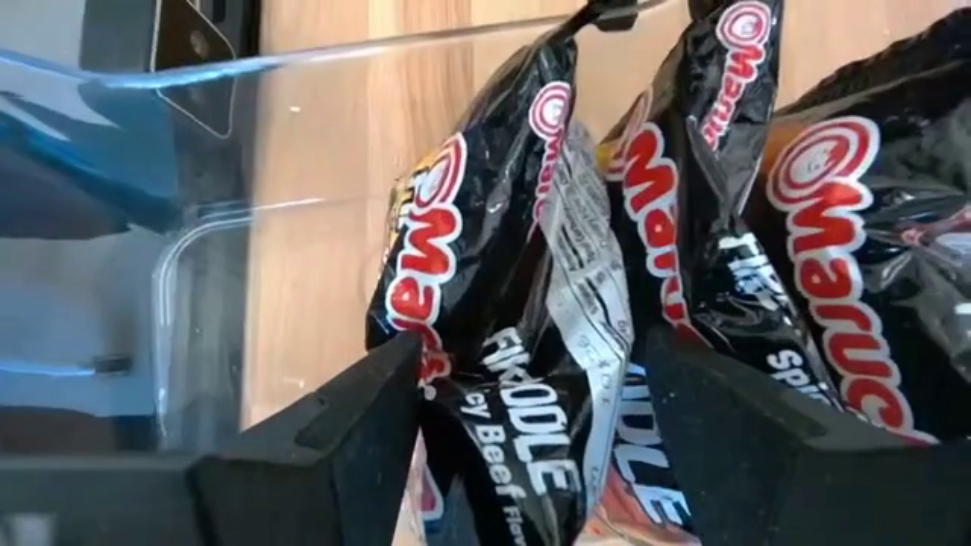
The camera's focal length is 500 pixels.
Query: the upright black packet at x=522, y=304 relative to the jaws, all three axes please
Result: Left: 0.3 centimeters, up: 1.6 centimeters, back: 0.5 centimeters
